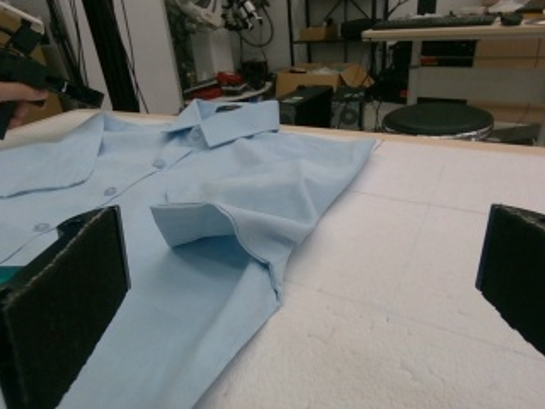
The spot at pixel (x=249, y=130) vs the spot at pixel (x=247, y=215): how much deeper into the scene is the first? Roughly is fine.
22 centimetres
The spot at pixel (x=344, y=109) vs the spot at pixel (x=217, y=353): how much deeper into the scene is the first? Roughly is fine.
163 centimetres
The spot at pixel (x=251, y=138) vs the spot at pixel (x=33, y=230): how much deeper into the scene is the first? Roughly is fine.
13 centimetres
Between the spot at pixel (x=217, y=353) and the spot at pixel (x=33, y=230), how far is it? Roughly is fine.
23 centimetres
how far between the spot at pixel (x=251, y=138) and the spot at pixel (x=317, y=384)
Roughly is fine.
31 centimetres
Estimate the distance between the camera and the spot at pixel (x=317, y=384). Roughly is fine.
17 centimetres
Quick check: how far is the spot at pixel (x=247, y=215) from the spot at pixel (x=344, y=109)? Roughly is fine.
169 centimetres
